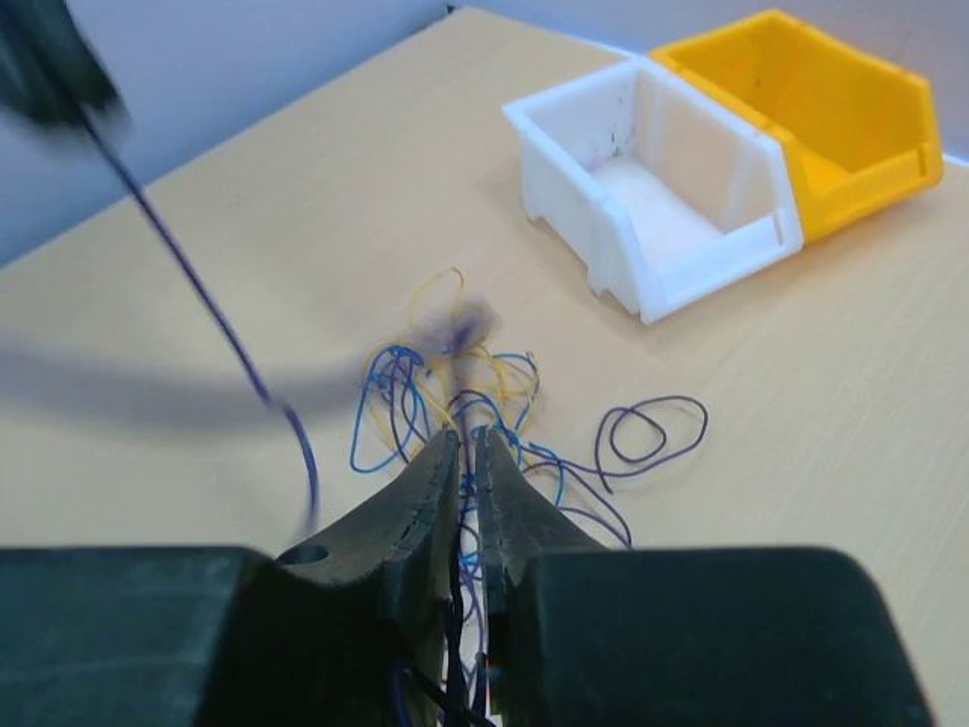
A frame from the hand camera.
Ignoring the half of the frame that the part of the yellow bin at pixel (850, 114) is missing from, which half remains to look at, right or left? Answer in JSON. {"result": "right"}
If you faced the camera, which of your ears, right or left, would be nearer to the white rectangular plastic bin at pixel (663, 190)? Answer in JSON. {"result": "left"}
